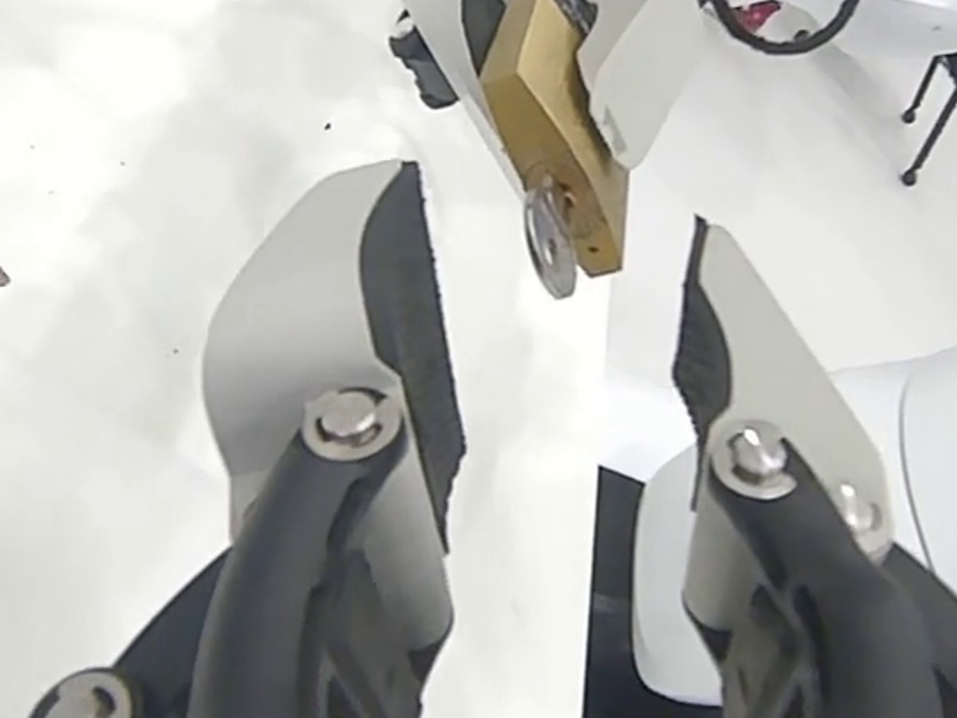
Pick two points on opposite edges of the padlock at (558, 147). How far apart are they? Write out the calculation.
Real span ≈ 5.1 cm
Edges: (512, 1), (598, 273)
Span in the image = √((598 - 512)² + (273 - 1)²) = 285 px
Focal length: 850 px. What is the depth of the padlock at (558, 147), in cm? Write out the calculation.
Depth = focal length × real span / span in the image = 850 × 5.1 / 285 = 15.2 cm
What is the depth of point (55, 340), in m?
0.240
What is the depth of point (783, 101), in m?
2.709
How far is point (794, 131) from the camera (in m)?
2.665
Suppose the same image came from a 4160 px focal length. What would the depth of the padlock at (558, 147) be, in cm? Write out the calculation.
Depth = focal length × real span / span in the image = 4160 × 5.1 / 285 = 74.4 cm
